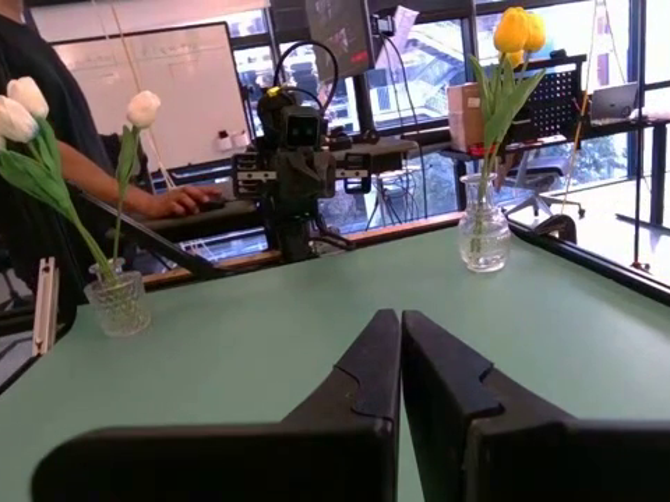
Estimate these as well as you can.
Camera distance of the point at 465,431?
Its depth is about 6.1 cm.
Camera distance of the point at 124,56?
Its depth is about 294.6 cm.
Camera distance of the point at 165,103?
Its depth is about 304.3 cm.
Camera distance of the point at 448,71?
Its depth is about 351.7 cm.
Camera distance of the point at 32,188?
Its depth is about 52.3 cm.
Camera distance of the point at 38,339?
Its depth is about 64.7 cm.
